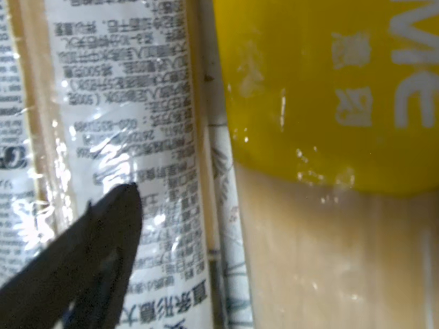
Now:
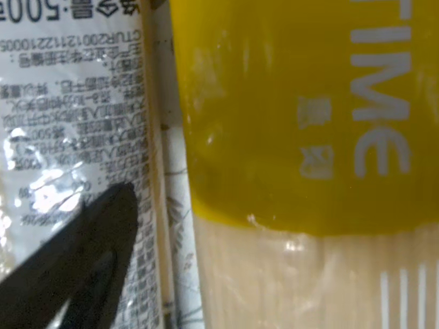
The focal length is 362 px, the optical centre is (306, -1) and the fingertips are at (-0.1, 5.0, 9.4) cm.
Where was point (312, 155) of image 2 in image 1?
[349, 100]
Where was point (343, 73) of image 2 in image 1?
[381, 9]
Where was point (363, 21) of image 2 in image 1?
out of view
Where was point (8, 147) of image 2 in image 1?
[64, 82]
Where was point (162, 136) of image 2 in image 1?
[205, 87]
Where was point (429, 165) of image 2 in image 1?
out of view
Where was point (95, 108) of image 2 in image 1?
[139, 48]
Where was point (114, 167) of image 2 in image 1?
[158, 108]
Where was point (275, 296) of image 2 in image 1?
[313, 252]
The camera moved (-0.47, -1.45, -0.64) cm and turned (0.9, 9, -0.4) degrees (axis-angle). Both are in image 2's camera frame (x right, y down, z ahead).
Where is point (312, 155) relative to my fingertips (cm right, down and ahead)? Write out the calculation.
Match in image 1: (349, 100)
Lens distortion: small
Without the rotation = (349, 100) rotated by (-0.9, -9, 0.4) degrees = (291, 106)
Shift in y = 106 − 155 = -49 px
Pixels from centre = 106 − (-1) = 107 px
Depth = (focal length × move down − pixels from centre × move ahead) ÷ shift = (362 × (-1.45) − 107 × (-0.64)) ÷ (-49) = (-524.9 − (-68.48)) ÷ (-49) = -456.42 ÷ (-49) = 9.3 cm
Right of the camera ≈ 0.2 cm
Down from the camera ≈ 3.8 cm
From the fingertips = (right, down, depth) − fingertips = (0.2, 3.8, 9.3) − (-0.1, 5.0, 9.4) = (0.3, -1.2, -0.1) cm
Is that point where the fingertips would close? maybe
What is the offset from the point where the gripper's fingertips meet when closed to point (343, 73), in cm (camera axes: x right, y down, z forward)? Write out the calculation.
Match in image 1: (381, 9)
Lens distortion: small
Without the rotation = (381, 9) rotated by (-0.9, -9, 0.4) degrees = (323, 15)
Shift in y = 15 − 73 = -58 px
Pixels from centre = 15 − (-1) = 16 px
Depth = (focal length × move down − pixels from centre × move ahead) ÷ shift = (362 × (-1.45) − 16 × (-0.64)) ÷ (-58) = (-524.9 − (-10.24)) ÷ (-58) = -514.66 ÷ (-58) = 8.9 cm
Right of the camera = (x − centre x) × depth ÷ focal length = (343 − 306) × 8.9 ÷ 362 = 0.9 cm
Down from the camera = (y − centre y) × depth ÷ focal length = (73 − (-1)) × 8.9 ÷ 362 = 1.8 cm
From the fingertips = (right, down, depth) − fingertips = (0.9, 1.8, 8.9) − (-0.1, 5.0, 9.4) = (1.0, -3.2, -0.5) cm
Is that point where the fingertips would close? no
